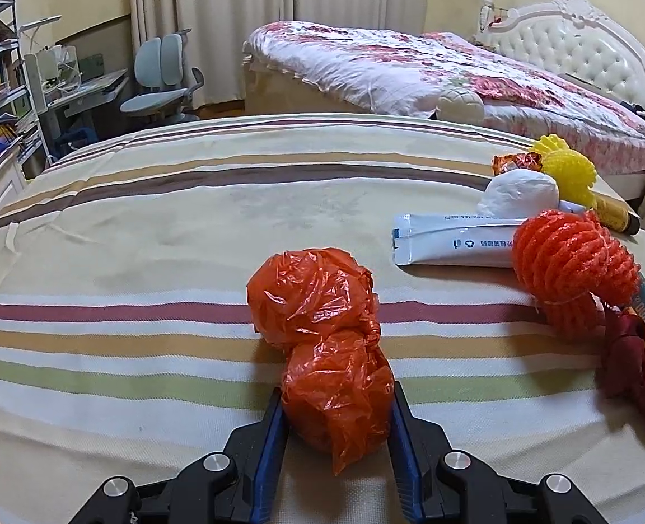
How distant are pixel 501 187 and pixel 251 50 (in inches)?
75.83

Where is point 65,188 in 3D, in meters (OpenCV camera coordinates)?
(-0.277, -0.091, 0.290)

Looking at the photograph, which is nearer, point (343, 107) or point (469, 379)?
point (469, 379)

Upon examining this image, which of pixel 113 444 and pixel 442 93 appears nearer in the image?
pixel 113 444

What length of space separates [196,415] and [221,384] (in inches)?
0.65

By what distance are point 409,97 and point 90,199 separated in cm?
59.0

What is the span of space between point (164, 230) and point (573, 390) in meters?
0.254

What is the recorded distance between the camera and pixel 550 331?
147mm

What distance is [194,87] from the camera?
1980mm

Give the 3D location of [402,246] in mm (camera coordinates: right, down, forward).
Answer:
(45, -10, 191)

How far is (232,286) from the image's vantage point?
171 mm

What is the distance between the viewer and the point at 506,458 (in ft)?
0.330

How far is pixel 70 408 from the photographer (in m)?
0.114

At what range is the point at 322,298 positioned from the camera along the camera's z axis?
0.353 ft

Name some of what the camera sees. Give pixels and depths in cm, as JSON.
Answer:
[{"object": "crumpled orange plastic bag", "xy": [326, 350], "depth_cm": 9.8}, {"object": "striped tablecloth", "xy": [107, 328], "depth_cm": 15.0}]

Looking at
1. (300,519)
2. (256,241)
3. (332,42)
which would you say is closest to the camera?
(300,519)

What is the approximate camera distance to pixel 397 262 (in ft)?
0.603

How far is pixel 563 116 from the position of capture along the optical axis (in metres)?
0.744
